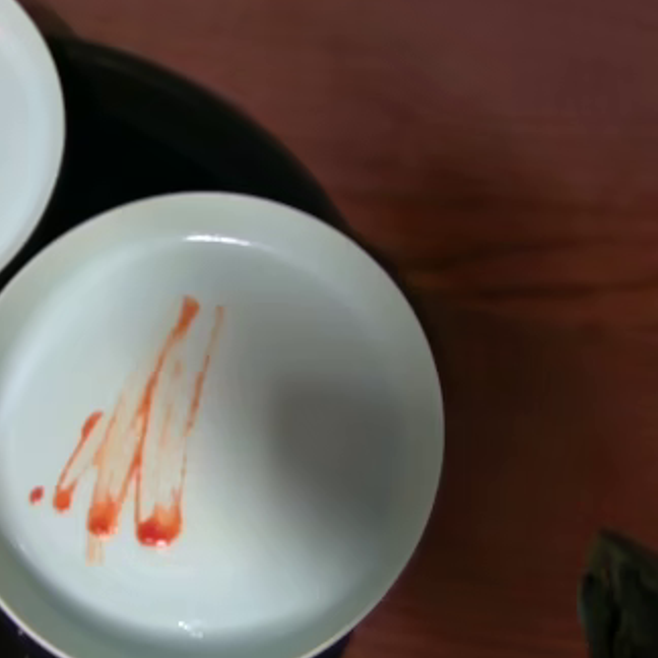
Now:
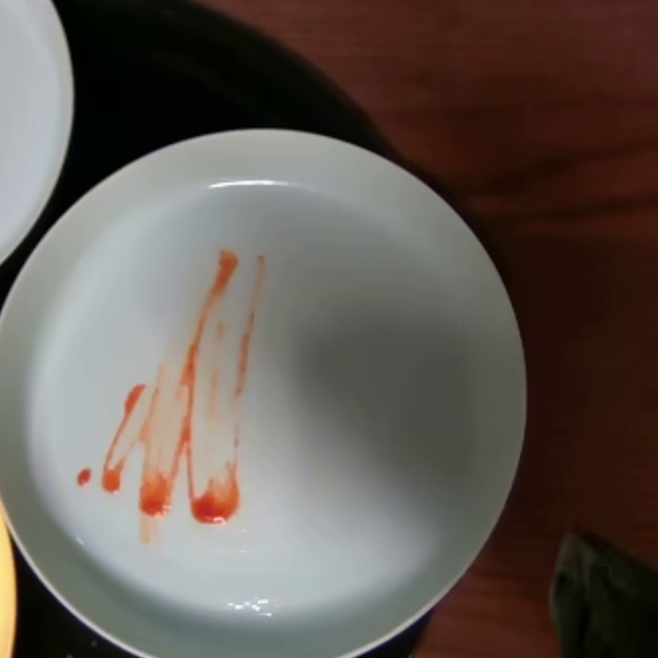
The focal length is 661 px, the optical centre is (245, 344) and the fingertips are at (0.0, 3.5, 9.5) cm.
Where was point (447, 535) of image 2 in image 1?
[364, 570]
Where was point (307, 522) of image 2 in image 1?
[241, 551]
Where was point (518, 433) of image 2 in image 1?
[432, 486]
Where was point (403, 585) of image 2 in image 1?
[320, 615]
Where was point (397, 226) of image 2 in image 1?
[342, 291]
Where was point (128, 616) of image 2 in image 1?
[68, 628]
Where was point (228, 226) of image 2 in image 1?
[193, 275]
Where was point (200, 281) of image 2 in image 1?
[162, 322]
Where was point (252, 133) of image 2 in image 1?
[223, 195]
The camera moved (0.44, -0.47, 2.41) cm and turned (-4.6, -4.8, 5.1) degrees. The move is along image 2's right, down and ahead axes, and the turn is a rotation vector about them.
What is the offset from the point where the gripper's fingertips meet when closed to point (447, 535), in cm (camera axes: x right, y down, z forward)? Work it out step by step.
Match in image 1: (364, 570)
Lens distortion: small
Corrected for the turn = (364, 570) rotated by (4.6, 4.8, -5.1) degrees = (436, 502)
Parallax in y = 502 - 535 = -33 px
Pixels from centre = 502 - 344 = 158 px
Depth = (focal length * move down - pixels from centre * move ahead) / parallax = (661 * (-0.47) - 158 * 2.41) / (-33) = (-310.67 - 380.78) / (-33) = -691.45 / (-33) = 21.0 cm
Right of the camera = (x - centre x) * depth / focal length = (447 - 245) * 21.0 / 661 = 6.4 cm
Down from the camera = (y - centre y) * depth / focal length = (535 - 344) * 21.0 / 661 = 6.1 cm
From the fingertips = (right, down, depth) - fingertips = (6.4, 6.1, 21.0) - (0.0, 3.5, 9.5) = (6.4, 2.6, 11.5) cm
Between the fingers? no
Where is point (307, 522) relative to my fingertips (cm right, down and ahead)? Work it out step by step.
Match in image 1: (241, 551)
Lens distortion: small
Corrected for the turn = (241, 551) rotated by (4.6, 4.8, -5.1) degrees = (312, 492)
Parallax in y = 492 - 522 = -30 px
Pixels from centre = 492 - 344 = 148 px
Depth = (focal length * move down - pixels from centre * move ahead) / parallax = (661 * (-0.47) - 148 * 2.41) / (-30) = (-310.67 - 356.68) / (-30) = -667.35 / (-30) = 22.2 cm
Right of the camera = (x - centre x) * depth / focal length = (307 - 245) * 22.2 / 661 = 2.1 cm
Down from the camera = (y - centre y) * depth / focal length = (522 - 344) * 22.2 / 661 = 6.0 cm
From the fingertips = (right, down, depth) - fingertips = (2.1, 6.0, 22.2) - (0.0, 3.5, 9.5) = (2.1, 2.5, 12.7) cm
Between the fingers? no
